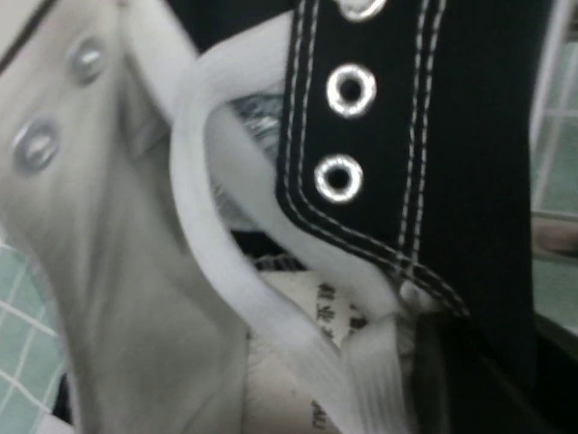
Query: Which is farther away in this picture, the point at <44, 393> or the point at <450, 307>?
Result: The point at <44, 393>
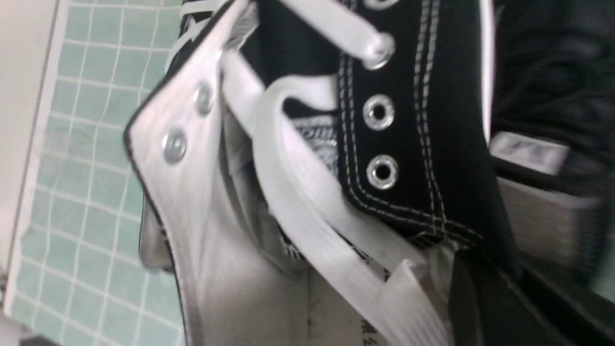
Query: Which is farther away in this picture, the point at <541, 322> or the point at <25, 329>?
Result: The point at <25, 329>
